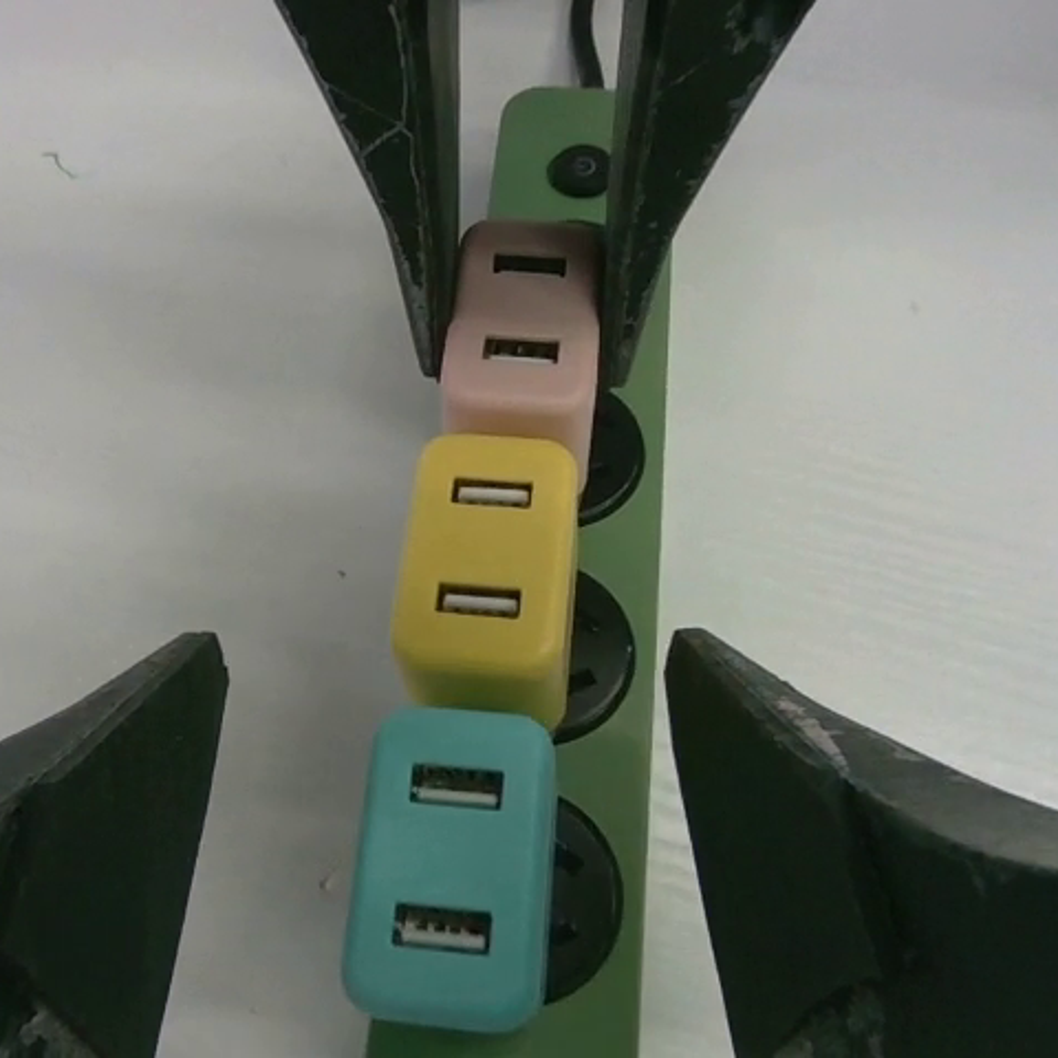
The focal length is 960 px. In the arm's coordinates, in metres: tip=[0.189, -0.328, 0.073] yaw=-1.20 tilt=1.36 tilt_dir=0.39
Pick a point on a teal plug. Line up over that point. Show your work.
Teal plug: pixel (452, 871)
Where the gripper would land: (445, 651)
Offset right in the picture ≈ 0.002 m
Offset up in the picture ≈ -0.035 m
Picture right, in the arm's axes = (cos(yaw), sin(yaw)) = (cos(-1.20), sin(-1.20)) = (0.362, -0.932)
Picture up, in the arm's axes = (-sin(yaw), cos(yaw)) = (0.932, 0.362)
Move = offset right × picture right + offset up × picture up = 0.002 × (0.362, -0.932) + (-0.035) × (0.932, 0.362) = (-0.032, -0.015) m
Goal = tip + move = (0.189, -0.328) + (-0.032, -0.015) = (0.157, -0.343) m
Distance to move = √((-0.032)² + (-0.015)²) = 0.035 m
Lined up before moving (within 0.02 m)? 0.035 ≥ 0.02, so no
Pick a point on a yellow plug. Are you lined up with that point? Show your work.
Yellow plug: pixel (486, 578)
Where the gripper would land: (445, 651)
Offset right in the picture ≈ 0.008 m
Offset up in the picture ≈ 0.007 m
Picture right, in the arm's axes = (cos(yaw), sin(yaw)) = (cos(-1.20), sin(-1.20)) = (0.362, -0.932)
Picture up, in the arm's axes = (-sin(yaw), cos(yaw)) = (0.932, 0.362)
Move = offset right × picture right + offset up × picture up = 0.008 × (0.362, -0.932) + 0.007 × (0.932, 0.362) = (0.009, -0.005) m
Goal = tip + move = (0.189, -0.328) + (0.009, -0.005) = (0.198, -0.333) m
Distance to move = √(0.009² + (-0.005)²) = 0.010 m
Lined up (within 0.02 m)? 0.010 < 0.02, so yes
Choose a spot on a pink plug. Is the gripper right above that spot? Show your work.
Pink plug: pixel (523, 331)
Where the gripper would land: (445, 651)
Offset right in the picture ≈ 0.015 m
Offset up in the picture ≈ 0.050 m
Picture right, in the arm's axes = (cos(yaw), sin(yaw)) = (cos(-1.20), sin(-1.20)) = (0.362, -0.932)
Picture up, in the arm's axes = (-sin(yaw), cos(yaw)) = (0.932, 0.362)
Move = offset right × picture right + offset up × picture up = 0.015 × (0.362, -0.932) + 0.050 × (0.932, 0.362) = (0.052, 0.004) m
Goal = tip + move = (0.189, -0.328) + (0.052, 0.004) = (0.241, -0.324) m
Distance to move = √(0.052² + 0.004²) = 0.052 m
Lined up (within 0.02 m)? 0.052 ≥ 0.02, so no
